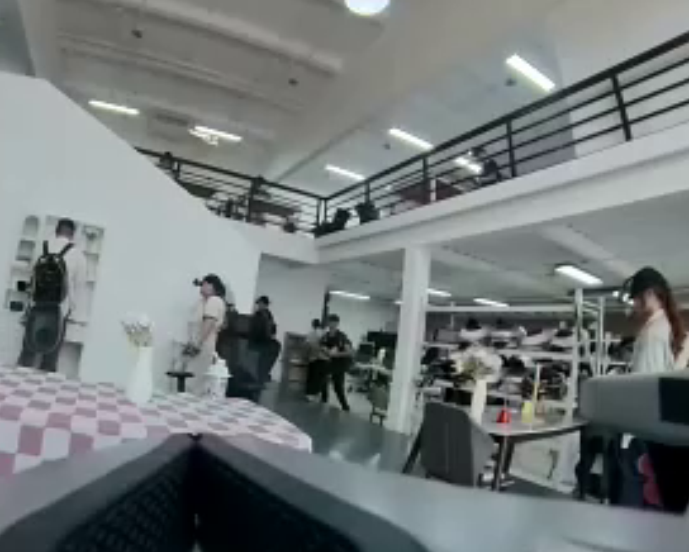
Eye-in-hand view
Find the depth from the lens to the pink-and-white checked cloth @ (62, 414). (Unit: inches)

31.8 inches

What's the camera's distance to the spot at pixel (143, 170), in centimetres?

390.1 centimetres

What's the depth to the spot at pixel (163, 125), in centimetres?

601.2 centimetres

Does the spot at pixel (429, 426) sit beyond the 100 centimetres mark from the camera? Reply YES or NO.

YES

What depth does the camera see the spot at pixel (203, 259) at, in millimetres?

4302 millimetres

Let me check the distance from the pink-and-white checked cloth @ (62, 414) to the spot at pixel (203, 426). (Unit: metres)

0.431 metres

